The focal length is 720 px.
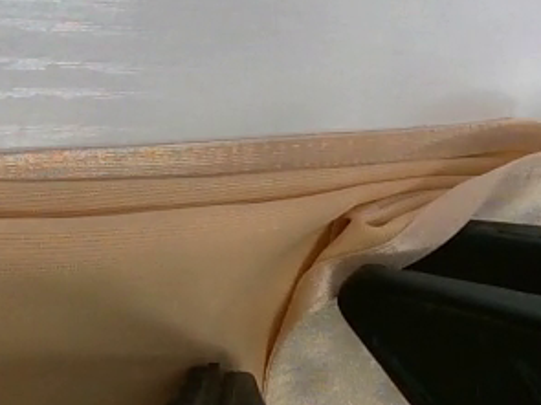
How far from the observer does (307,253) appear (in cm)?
14.6

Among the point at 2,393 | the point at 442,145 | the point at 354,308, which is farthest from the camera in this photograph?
the point at 442,145

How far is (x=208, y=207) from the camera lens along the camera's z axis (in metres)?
0.130

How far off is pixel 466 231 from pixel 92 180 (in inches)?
3.14

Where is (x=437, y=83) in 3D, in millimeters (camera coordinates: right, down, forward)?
(37, -26, 164)

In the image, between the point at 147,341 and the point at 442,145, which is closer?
the point at 147,341

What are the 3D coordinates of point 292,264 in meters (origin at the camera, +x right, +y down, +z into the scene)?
(0.004, 0.013, 0.145)

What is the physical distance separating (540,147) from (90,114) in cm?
11.0

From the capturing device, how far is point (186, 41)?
124mm

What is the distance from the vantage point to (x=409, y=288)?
0.132m

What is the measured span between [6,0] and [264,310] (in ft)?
0.242

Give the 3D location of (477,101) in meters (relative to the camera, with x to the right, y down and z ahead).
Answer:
(0.049, -0.023, 0.175)

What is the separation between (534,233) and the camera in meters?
0.148

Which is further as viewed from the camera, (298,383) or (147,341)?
(298,383)

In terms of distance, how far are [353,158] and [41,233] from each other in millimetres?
68

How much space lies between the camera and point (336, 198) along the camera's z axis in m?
0.146

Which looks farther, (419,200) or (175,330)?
(419,200)

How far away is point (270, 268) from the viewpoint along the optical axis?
0.142m

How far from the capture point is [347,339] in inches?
6.37

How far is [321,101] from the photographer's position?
146 mm

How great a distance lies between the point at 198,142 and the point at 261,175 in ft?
0.048

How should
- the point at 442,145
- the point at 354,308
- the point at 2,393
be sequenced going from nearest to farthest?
the point at 2,393, the point at 354,308, the point at 442,145

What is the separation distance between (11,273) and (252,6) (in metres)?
0.061
